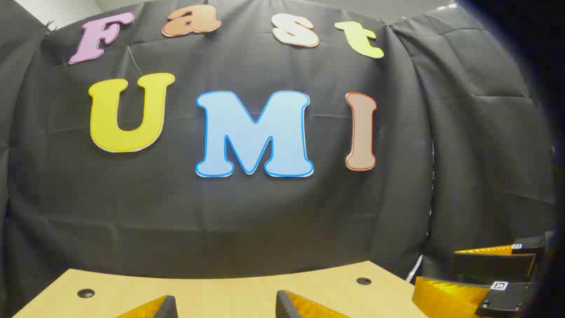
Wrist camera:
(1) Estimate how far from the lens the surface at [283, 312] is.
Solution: The depth is 104 millimetres.
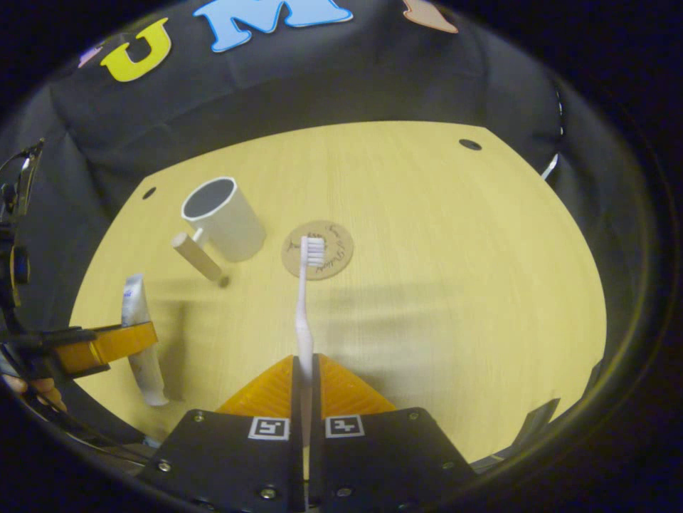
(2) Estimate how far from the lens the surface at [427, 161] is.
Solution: The depth is 386 millimetres.
